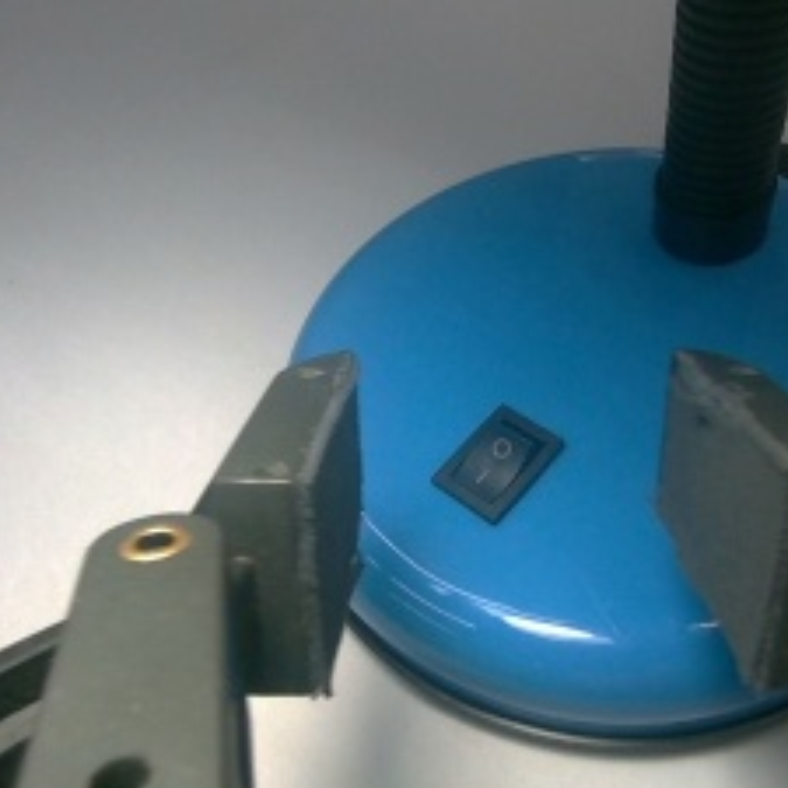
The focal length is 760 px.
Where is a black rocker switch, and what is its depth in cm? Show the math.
Pixel: (488, 478)
Opposite edges: (463, 502), (530, 426)
Apparent size = √((530 − 463)² + (502 − 426)²) = 101 px
Physical size ≈ 1.9 cm
Distance from the camera = focal length × physical size / apparent size = 760 × 1.9 / 101 = 14.3 cm
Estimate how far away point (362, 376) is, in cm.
15.6
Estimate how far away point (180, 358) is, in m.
0.198
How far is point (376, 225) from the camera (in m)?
0.216
